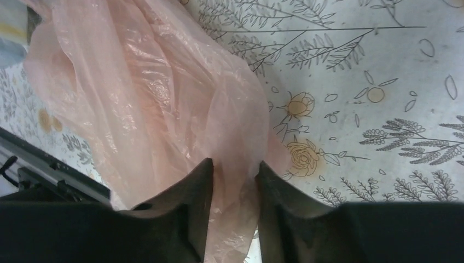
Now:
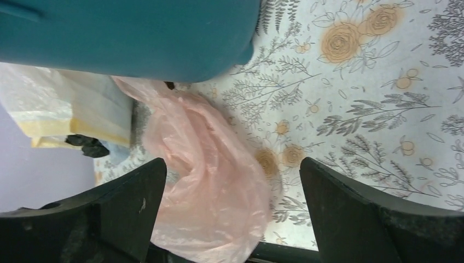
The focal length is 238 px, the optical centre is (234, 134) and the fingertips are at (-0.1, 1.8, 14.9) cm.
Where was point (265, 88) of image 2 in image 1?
[289, 18]
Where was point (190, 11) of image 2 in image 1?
out of view
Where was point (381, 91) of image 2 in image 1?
out of view
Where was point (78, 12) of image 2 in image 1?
out of view
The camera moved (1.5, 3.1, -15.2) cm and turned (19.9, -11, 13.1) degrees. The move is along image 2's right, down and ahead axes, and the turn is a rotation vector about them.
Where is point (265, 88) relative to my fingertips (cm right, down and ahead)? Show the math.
Match in image 1: (289, 18)
Lens distortion: small
Without the rotation = (289, 18) rotated by (-19.9, 11, -13.1) degrees = (313, 91)
Shift in x = 313 - 265 = 48 px
Pixels from centre = 313 - 234 = 79 px
Depth = (focal length · move right - pixels from centre · move ahead) / shift = (238 · 1.5 - 79 · (-15.2)) / 48 = (357 - (-1200.8)) / 48 = 1557.8 / 48 = 32.5 cm
Right of the camera = (x - centre x) · depth / focal length = (265 - 234) · 32.5 / 238 = 4.2 cm
Down from the camera = (y - centre y) · depth / focal length = (88 - 134) · 32.5 / 238 = -6.3 cm
Offset = (right, down, depth) - fingertips = (4.2, -6.3, 32.5) - (-0.1, 1.8, 14.9) = (4.3, -8.1, 17.6) cm
Would closing now pinch that exact spot? no
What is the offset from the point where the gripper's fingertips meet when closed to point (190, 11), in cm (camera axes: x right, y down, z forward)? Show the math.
Match in image 1: out of view, so can't triangulate
Estimated depth ≈ 22.3 cm
Right of the camera = (x - centre x) · depth / focal length = (190 - 234) · 22.3 / 238 = -4.1 cm
Down from the camera = (y - centre y) · depth / focal length = (11 - 134) · 22.3 / 238 = -11.5 cm
Offset = (right, down, depth) - fingertips = (-4.1, -11.5, 22.3) - (-0.1, 1.8, 14.9) = (-4.0, -13.3, 7.4) cm
Would closing now pinch that exact spot? no
